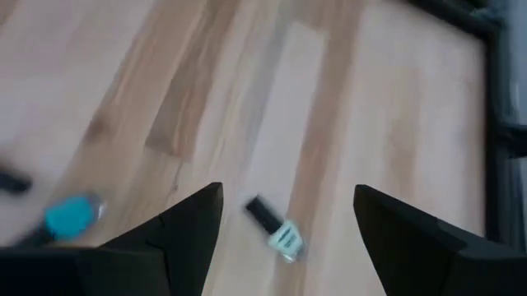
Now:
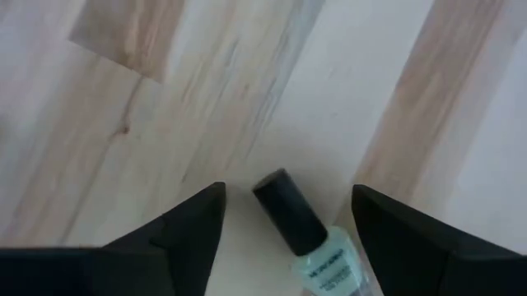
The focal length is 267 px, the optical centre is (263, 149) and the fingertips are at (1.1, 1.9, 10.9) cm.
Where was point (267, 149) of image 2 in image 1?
[248, 190]
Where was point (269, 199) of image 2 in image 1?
[254, 208]
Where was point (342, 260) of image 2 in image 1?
[291, 231]
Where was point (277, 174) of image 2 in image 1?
[256, 198]
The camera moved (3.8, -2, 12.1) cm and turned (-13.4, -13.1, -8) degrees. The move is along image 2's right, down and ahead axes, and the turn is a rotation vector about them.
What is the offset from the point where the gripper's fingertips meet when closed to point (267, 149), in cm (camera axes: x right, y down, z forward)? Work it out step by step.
Match in image 1: (248, 190)
Lens distortion: small
With the camera's turn undone = (248, 190) rotated by (13.4, 13.1, 8) degrees = (308, 129)
Disparity in x = 308 − 267 = 41 px
Pixels from centre = 308 − 263 = 45 px
Depth = (focal length × move right − pixels from centre × move ahead) ÷ disparity = (267 × 3.8 − 45 × 12.1) ÷ 41 = (1014.6 − 544.5) ÷ 41 = 470.1 ÷ 41 = 11.5 cm
Right of the camera = (x − centre x) × depth ÷ focal length = (267 − 263) × 11.5 ÷ 267 = 0.2 cm
Down from the camera = (y − centre y) × depth ÷ focal length = (149 − 149) × 11.5 ÷ 267 = 0.0 cm
Offset = (right, down, depth) − fingertips = (0.2, 0.0, 11.5) − (1.1, 1.9, 10.9) = (-0.9, -1.9, 0.6) cm
Between the fingers? maybe
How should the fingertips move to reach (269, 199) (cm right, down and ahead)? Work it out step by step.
Match in image 1: (254, 208)
Lens distortion: small
With the camera's turn undone = (254, 208) rotated by (13.4, 13.1, 8) degrees = (312, 147)
Disparity in y = 147 − 199 = -52 px
Pixels from centre = 147 − 149 = -2 px
Depth = (focal length × move down − pixels from centre × move ahead) ÷ disparity = (267 × (-2) − (-2) × 12.1) ÷ (-52) = (-534 − (-24.2)) ÷ (-52) = -509.8 ÷ (-52) = 9.8 cm
Right of the camera = (x − centre x) × depth ÷ focal length = (269 − 263) × 9.8 ÷ 267 = 0.2 cm
Down from the camera = (y − centre y) × depth ÷ focal length = (199 − 149) × 9.8 ÷ 267 = 1.8 cm
Offset = (right, down, depth) − fingertips = (0.2, 1.8, 9.8) − (1.1, 1.9, 10.9) = (-0.9, -0.1, -1.1) cm
Between the fingers? yes
